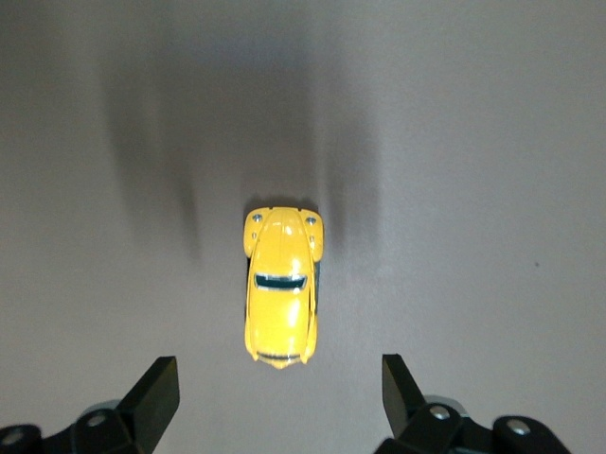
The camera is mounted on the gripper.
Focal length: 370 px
**Question:** please estimate depth for the surface at <162, 31>
I need it in centimeters. Just the number.
**Answer:** 19.8

**Question:** How much distance separates the camera from the car at <281, 293> in centimeters? Just the number.
**Answer:** 19.5

**Question:** Say the depth of the surface at <35, 163>. I need it in centimeters. Just the number.
**Answer:** 21.5

**Question:** What's the as-the-crow-flies distance from the surface at <507, 126> to the car at <281, 293> in centimeters? Just the number.
**Answer:** 16.0

**Question:** Let me know the depth of the surface at <59, 23>. I need it in centimeters. Just the number.
**Answer:** 19.6

**Question:** What distance separates the surface at <162, 31> from the surface at <35, 163> in centimeters? Just the number.
**Answer:** 10.8

**Question:** Is the surface at <325, 113> more than 40 centimeters from where the picture was taken? Yes or no?
**Answer:** No.

